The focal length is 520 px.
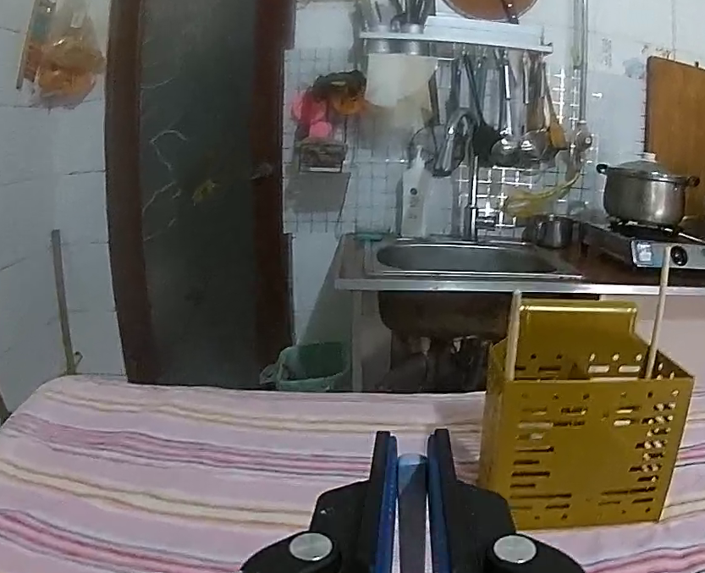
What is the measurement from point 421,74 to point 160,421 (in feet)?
4.091

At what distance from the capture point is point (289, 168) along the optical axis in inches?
63.08

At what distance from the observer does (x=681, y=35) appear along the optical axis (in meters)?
1.447

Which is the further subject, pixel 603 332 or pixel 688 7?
pixel 688 7

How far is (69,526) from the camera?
1.104ft

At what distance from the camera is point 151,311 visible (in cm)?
176.6

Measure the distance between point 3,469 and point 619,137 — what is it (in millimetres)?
1800

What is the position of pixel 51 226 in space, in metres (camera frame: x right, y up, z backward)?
(-1.082, 0.227, -1.644)

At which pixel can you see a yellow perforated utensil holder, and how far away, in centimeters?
[586,441], 33.4 centimeters

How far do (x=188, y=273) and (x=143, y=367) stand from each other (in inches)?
15.98

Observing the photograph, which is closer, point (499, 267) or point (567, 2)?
point (499, 267)

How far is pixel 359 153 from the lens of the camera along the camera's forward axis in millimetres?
1580

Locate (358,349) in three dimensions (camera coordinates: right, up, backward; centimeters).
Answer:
(1.3, -14.8, -122.6)

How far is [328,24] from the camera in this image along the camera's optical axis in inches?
58.53

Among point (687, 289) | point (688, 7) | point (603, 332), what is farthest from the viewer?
point (688, 7)

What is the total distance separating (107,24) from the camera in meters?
1.482

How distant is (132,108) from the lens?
157.6 centimetres

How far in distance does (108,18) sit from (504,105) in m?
1.346
